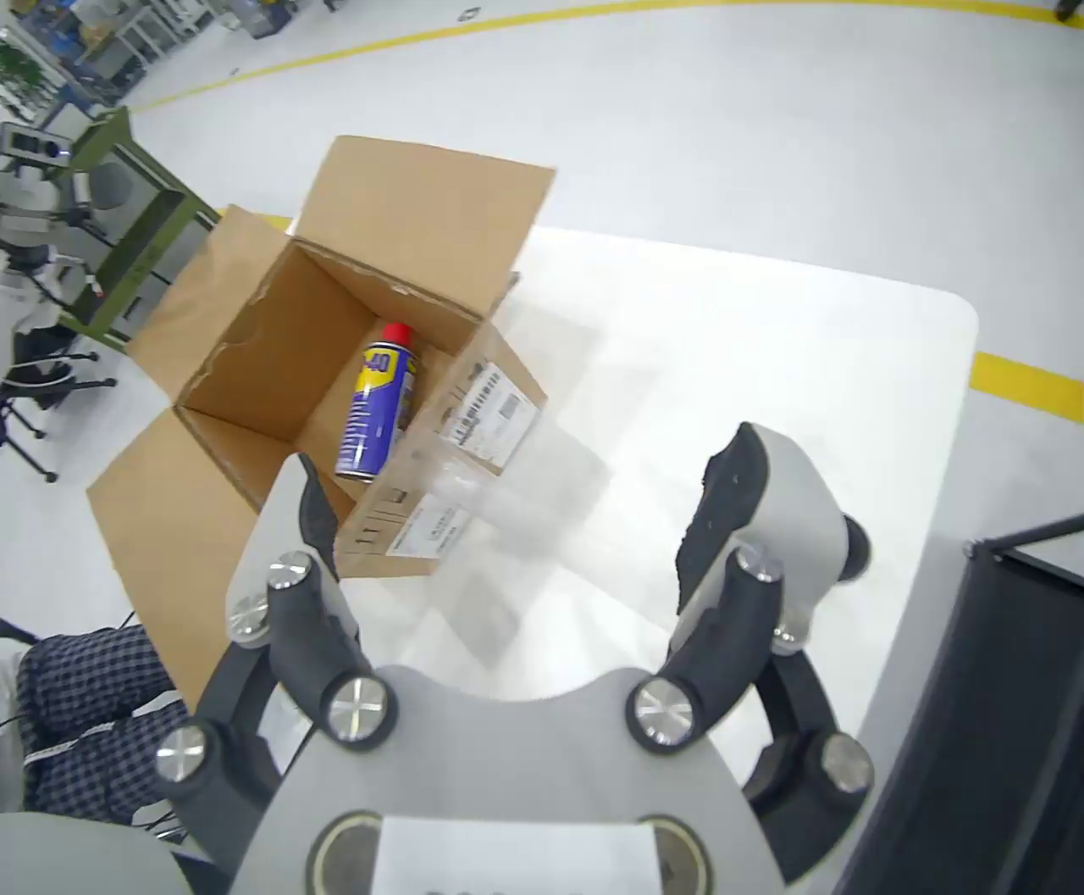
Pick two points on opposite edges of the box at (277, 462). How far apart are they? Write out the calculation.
Actual span ≈ 46.5 cm
Endpoints: (154, 643), (486, 157)
Span in pixels = √((486 - 154)² + (643 - 157)²) = 589 px
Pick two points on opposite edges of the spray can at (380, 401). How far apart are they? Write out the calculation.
Actual span ≈ 6.4 cm
Endpoints: (354, 395), (410, 409)
Span in pixels = √((410 - 354)² + (409 - 395)²) = 58 px
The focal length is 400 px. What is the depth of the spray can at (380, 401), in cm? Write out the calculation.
Depth = focal length · actual span / span in pixels = 400 · 6.4 / 58 = 44.1 cm
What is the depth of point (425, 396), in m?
0.507
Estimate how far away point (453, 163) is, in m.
0.337
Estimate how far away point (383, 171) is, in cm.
38.0
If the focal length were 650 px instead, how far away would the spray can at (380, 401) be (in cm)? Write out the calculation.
Depth = focal length · actual span / span in pixels = 650 · 6.4 / 58 = 71.7 cm
